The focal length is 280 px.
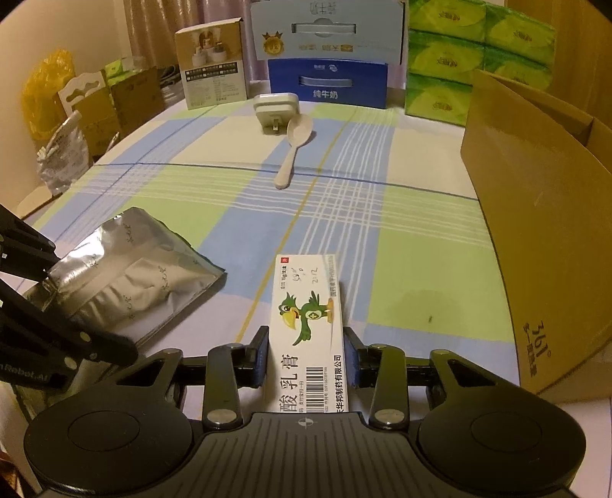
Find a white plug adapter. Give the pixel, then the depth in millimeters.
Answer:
[274, 109], 343 millimeters

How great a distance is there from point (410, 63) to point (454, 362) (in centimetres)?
46.7

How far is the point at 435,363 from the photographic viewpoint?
0.251ft

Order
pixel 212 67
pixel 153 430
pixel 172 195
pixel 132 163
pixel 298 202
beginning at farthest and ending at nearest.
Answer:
pixel 212 67, pixel 132 163, pixel 172 195, pixel 298 202, pixel 153 430

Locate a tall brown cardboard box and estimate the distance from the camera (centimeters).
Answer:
(535,229), 14.0 centimeters

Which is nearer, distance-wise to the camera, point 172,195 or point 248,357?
point 248,357

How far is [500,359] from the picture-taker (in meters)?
0.147

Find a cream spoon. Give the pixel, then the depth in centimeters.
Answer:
(292, 149), 33.5 centimeters

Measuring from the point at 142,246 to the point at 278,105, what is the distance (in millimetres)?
277

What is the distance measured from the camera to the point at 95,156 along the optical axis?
2.980ft

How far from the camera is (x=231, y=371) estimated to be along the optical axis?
7.8 cm

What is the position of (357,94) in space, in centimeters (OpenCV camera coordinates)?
(9.3, -30.1, 43.6)

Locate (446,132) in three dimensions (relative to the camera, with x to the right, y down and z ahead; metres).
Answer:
(0.225, -0.208, 0.378)

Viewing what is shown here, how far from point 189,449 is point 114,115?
1.231 metres

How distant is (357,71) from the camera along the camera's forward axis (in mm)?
405

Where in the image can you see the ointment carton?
(309, 318)

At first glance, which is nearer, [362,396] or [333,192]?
[362,396]

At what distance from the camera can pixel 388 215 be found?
0.811ft

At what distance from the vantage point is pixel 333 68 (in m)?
0.414

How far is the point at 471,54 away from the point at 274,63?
34.7cm

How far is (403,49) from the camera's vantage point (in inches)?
13.95
